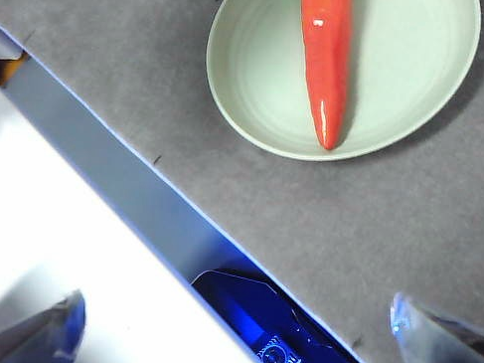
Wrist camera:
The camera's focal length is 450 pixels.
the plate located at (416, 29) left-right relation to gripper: Right.
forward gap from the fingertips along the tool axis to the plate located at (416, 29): 246 mm.
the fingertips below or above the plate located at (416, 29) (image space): Below.
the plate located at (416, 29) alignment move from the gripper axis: Right 130 mm, up 83 mm.
